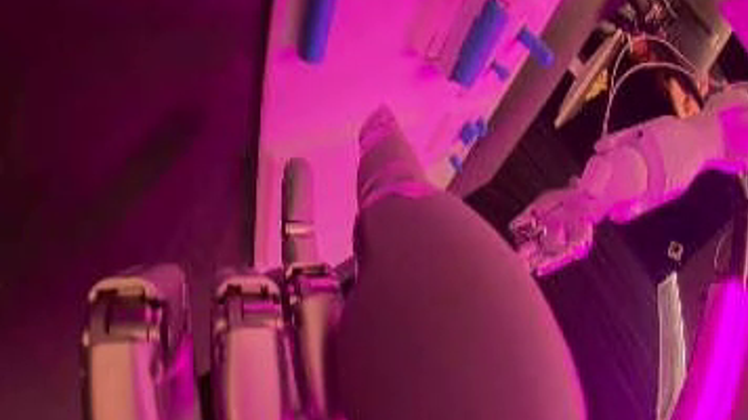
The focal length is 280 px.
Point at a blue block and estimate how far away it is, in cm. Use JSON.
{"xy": [488, 26], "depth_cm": 16.7}
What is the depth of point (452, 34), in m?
0.18
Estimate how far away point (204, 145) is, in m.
0.14
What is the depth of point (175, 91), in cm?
10.6
